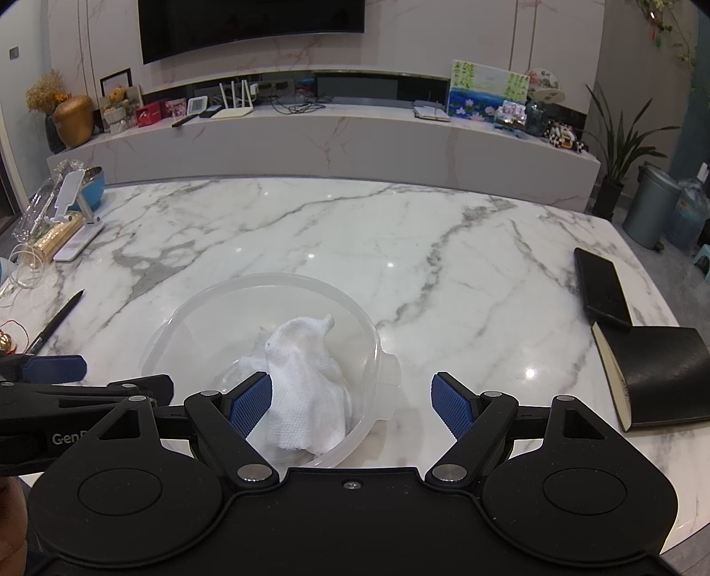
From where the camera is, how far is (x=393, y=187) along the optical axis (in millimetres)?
519

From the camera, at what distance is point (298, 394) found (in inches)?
7.48

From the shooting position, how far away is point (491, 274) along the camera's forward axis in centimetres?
36.7

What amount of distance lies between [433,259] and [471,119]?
130.2 centimetres

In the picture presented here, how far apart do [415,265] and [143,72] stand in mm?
1952

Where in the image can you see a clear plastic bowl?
[231,293]

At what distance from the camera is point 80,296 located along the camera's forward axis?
32.5 centimetres

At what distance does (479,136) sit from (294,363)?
53.01 inches

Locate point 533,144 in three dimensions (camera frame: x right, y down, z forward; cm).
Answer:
(77.6, -65.8, 116.1)

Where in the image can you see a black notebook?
(657, 368)

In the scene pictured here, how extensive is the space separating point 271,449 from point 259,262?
9.66 inches

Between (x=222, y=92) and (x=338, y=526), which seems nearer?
(x=338, y=526)

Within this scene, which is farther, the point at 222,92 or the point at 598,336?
the point at 222,92

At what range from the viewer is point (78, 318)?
0.30 metres

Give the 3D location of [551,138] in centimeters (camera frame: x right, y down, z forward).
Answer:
(91.8, -73.9, 120.2)

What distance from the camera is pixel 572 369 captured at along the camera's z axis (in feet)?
0.88

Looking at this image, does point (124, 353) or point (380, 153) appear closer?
point (124, 353)

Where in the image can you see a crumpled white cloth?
(306, 377)

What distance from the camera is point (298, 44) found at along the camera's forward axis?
1.19 meters

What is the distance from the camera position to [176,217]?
45.4cm

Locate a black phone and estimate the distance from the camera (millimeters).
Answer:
(601,288), 332 millimeters
